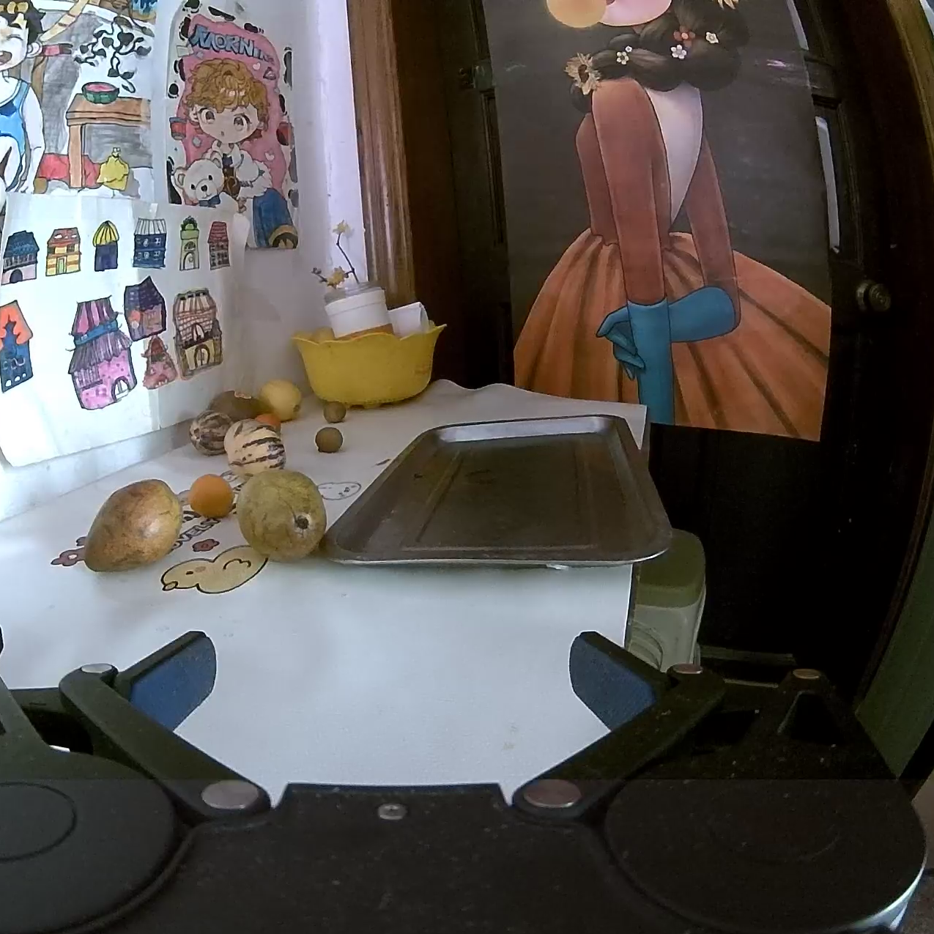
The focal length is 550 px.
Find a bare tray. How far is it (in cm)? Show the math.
Location: (562, 491)
Edges: (365, 490), (656, 490)
Apparent span = 656 - 365 = 291 px
Physical span ~ 20.8 cm
Depth = focal length * physical span / apparent span = 550 * 20.8 / 291 = 39.3 cm
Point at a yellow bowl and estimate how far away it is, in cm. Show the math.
Location: (376, 368)
Edges: (305, 368), (431, 366)
Apparent span = sqrt((431 - 305)**2 + (368 - 366)**2) = 126 px
Physical span ~ 16.9 cm
Depth = focal length * physical span / apparent span = 550 * 16.9 / 126 = 73.8 cm
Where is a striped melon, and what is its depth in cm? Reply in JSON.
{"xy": [253, 447], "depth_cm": 46.0}
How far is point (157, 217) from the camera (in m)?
0.51
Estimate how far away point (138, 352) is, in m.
0.53
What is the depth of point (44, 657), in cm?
24.0
